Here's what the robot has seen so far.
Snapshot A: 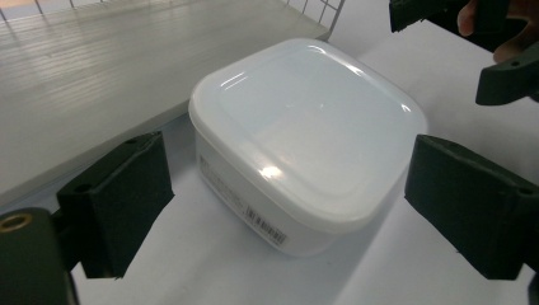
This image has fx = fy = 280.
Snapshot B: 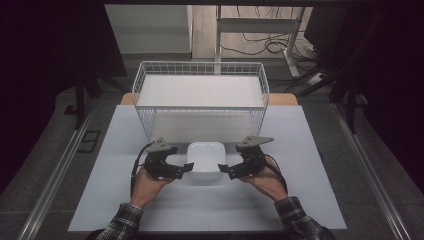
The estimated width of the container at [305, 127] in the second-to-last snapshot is 112 mm.
